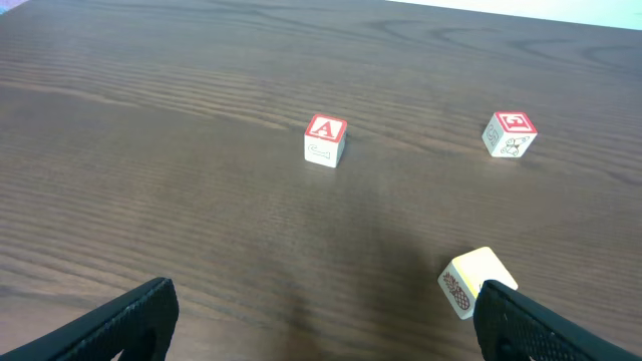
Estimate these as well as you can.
fingers to the block at (325, 129) forward along the approach axis - 19.5 cm
